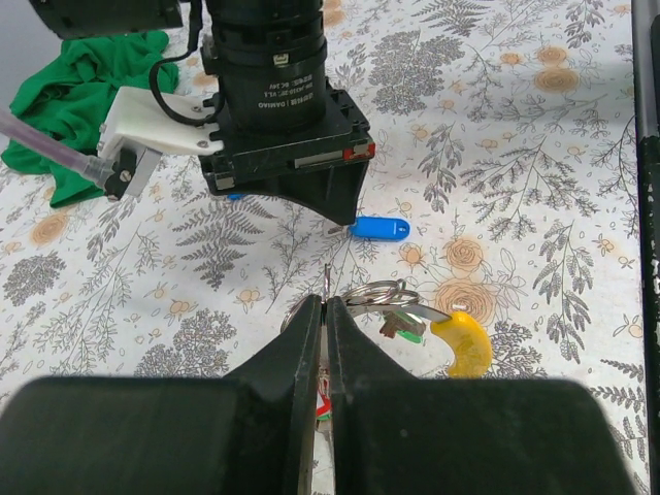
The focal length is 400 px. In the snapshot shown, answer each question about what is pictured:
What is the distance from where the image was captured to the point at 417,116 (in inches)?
15.48

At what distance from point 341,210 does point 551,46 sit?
308 millimetres

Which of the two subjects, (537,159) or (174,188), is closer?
(537,159)

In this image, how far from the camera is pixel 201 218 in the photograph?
0.38 metres

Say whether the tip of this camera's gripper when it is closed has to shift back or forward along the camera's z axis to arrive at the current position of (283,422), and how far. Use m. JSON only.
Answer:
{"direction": "back", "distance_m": 0.103}

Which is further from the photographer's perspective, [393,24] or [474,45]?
[393,24]

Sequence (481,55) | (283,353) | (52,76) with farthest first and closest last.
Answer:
(52,76)
(481,55)
(283,353)

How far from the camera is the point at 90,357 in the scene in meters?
0.32

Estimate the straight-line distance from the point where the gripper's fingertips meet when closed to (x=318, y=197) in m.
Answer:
0.14

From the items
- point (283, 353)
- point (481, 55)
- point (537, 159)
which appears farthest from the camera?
point (481, 55)

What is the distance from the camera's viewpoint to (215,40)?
0.19m

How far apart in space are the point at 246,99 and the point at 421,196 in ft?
0.59

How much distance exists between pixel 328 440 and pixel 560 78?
1.262 ft

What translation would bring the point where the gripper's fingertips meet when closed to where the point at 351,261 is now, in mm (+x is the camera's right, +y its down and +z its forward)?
(18, -12, 166)

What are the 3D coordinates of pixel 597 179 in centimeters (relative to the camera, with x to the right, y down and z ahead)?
(20.8, -5.7, 31.1)

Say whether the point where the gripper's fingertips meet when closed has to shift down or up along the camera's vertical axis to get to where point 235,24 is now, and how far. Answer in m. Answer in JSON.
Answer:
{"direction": "up", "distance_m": 0.121}

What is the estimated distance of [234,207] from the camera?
374mm

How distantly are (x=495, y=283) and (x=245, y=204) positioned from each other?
0.738 feet

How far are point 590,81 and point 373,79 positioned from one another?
0.21 meters

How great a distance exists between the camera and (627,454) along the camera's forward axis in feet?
0.70

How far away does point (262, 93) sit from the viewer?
19.9 cm

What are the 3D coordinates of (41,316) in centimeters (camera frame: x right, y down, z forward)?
(-25.5, 5.6, 34.8)

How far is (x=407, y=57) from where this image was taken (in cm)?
45.0

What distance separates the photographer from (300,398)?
0.197 ft

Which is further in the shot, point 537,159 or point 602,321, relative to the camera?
point 537,159

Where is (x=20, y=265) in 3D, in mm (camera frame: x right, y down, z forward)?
(-307, 13, 389)

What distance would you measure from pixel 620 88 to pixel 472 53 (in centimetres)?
14.7
